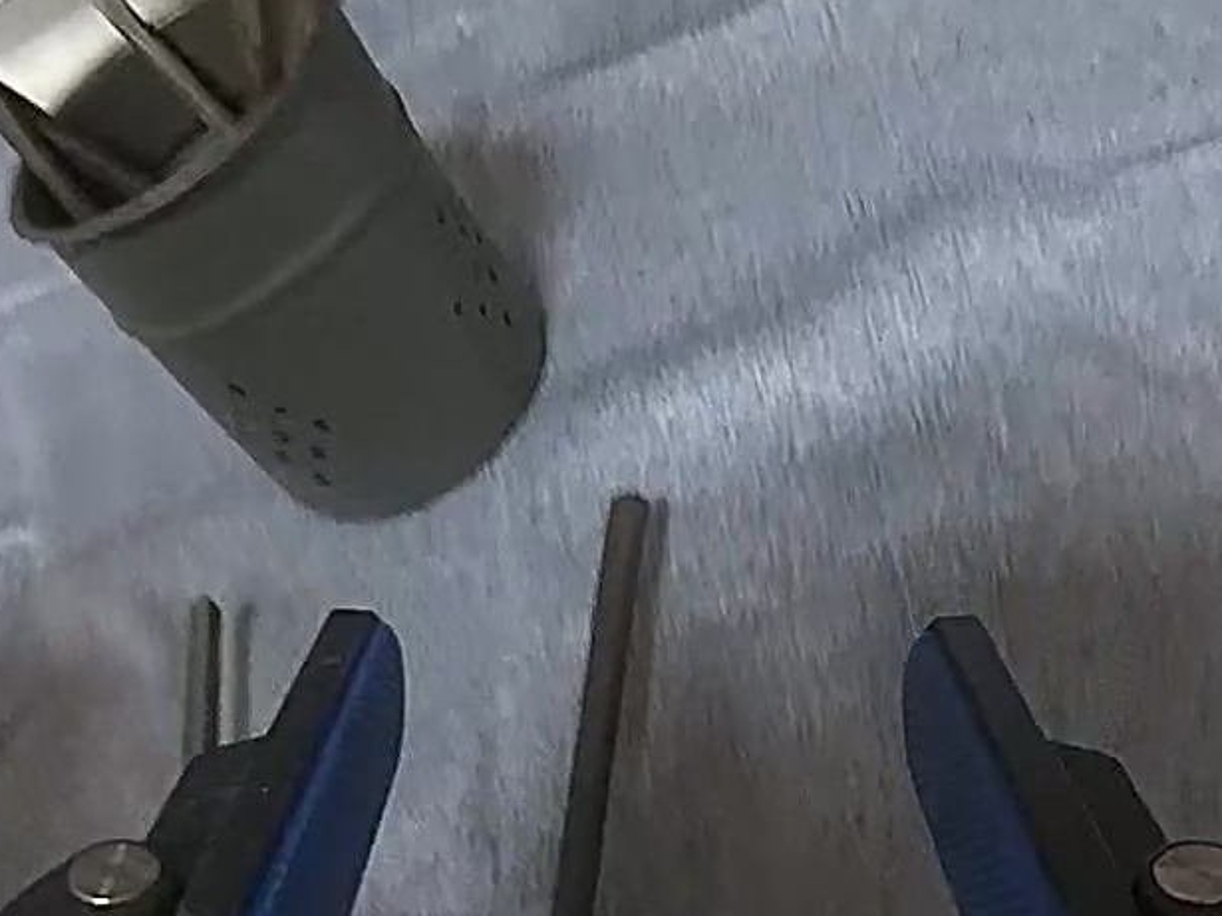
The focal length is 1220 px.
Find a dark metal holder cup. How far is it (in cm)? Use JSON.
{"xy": [306, 271], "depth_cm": 21.8}
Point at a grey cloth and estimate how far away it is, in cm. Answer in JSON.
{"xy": [1213, 163], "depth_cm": 24.2}
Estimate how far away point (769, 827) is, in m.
0.188
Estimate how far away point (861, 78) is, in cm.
30.3
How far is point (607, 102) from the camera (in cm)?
33.6
